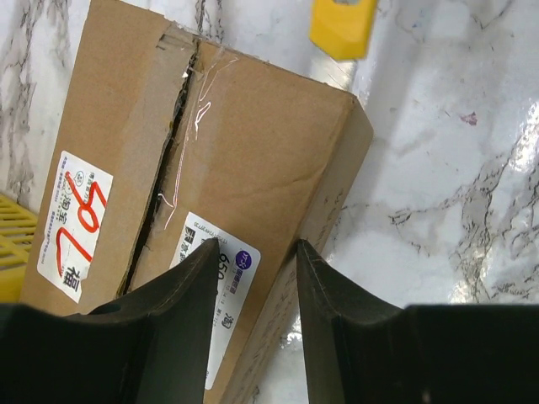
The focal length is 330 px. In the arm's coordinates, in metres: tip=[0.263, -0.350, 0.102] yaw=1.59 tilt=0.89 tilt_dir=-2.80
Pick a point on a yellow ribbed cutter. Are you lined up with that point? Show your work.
Yellow ribbed cutter: at (341, 27)
Spot straight below the gripper: (257, 247)
Gap right in the picture: about 0.040 m
Gap up in the picture: about 0.083 m
Picture right, in the arm's axes = (cos(yaw), sin(yaw)) = (cos(1.59), sin(1.59)) = (-0.019, 1.000)
Picture up, in the arm's axes = (-sin(yaw), cos(yaw)) = (-1.000, -0.019)
Move = gap right * picture right + gap up * picture up = 0.040 * (-0.019, 1.000) + 0.083 * (-1.000, -0.019) = (-0.084, 0.038) m
Goal = tip + move = (0.263, -0.350) + (-0.084, 0.038) = (0.179, -0.312) m
Length of the move = sqrt((-0.084)^2 + 0.038^2) = 0.092 m
Lined up (within 0.02 m)? 0.092 >= 0.02, so no
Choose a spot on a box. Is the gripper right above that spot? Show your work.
Box: at (246, 156)
Spot straight below the gripper: (257, 247)
Gap right in the picture: about -0.001 m
Gap up in the picture: about 0.040 m
Picture right, in the arm's axes = (cos(yaw), sin(yaw)) = (cos(1.59), sin(1.59)) = (-0.019, 1.000)
Picture up, in the arm's axes = (-sin(yaw), cos(yaw)) = (-1.000, -0.019)
Move = gap right * picture right + gap up * picture up = -0.001 * (-0.019, 1.000) + 0.040 * (-1.000, -0.019) = (-0.040, -0.002) m
Goal = tip + move = (0.263, -0.350) + (-0.040, -0.002) = (0.223, -0.352) m
Length of the move = sqrt((-0.040)^2 + (-0.002)^2) = 0.040 m
Lined up (within 0.02 m)? 0.040 >= 0.02, so no
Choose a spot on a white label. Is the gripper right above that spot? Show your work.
White label: at (81, 189)
Spot straight below the gripper: (257, 247)
Gap right in the picture: about -0.097 m
Gap up in the picture: about 0.026 m
Picture right, in the arm's axes = (cos(yaw), sin(yaw)) = (cos(1.59), sin(1.59)) = (-0.019, 1.000)
Picture up, in the arm's axes = (-sin(yaw), cos(yaw)) = (-1.000, -0.019)
Move = gap right * picture right + gap up * picture up = -0.097 * (-0.019, 1.000) + 0.026 * (-1.000, -0.019) = (-0.024, -0.097) m
Goal = tip + move = (0.263, -0.350) + (-0.024, -0.097) = (0.239, -0.447) m
Length of the move = sqrt((-0.024)^2 + (-0.097)^2) = 0.100 m
Lined up (within 0.02 m)? 0.100 >= 0.02, so no
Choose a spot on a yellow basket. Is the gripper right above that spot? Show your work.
Yellow basket: at (18, 222)
Spot straight below the gripper: (257, 247)
Gap right in the picture: about -0.249 m
Gap up in the picture: about -0.002 m
Picture right, in the arm's axes = (cos(yaw), sin(yaw)) = (cos(1.59), sin(1.59)) = (-0.019, 1.000)
Picture up, in the arm's axes = (-sin(yaw), cos(yaw)) = (-1.000, -0.019)
Move = gap right * picture right + gap up * picture up = -0.249 * (-0.019, 1.000) + (-0.002) * (-1.000, -0.019) = (0.007, -0.249) m
Goal = tip + move = (0.263, -0.350) + (0.007, -0.249) = (0.270, -0.599) m
Length of the move = sqrt(0.007^2 + (-0.249)^2) = 0.249 m
Lined up (within 0.02 m)? 0.249 >= 0.02, so no
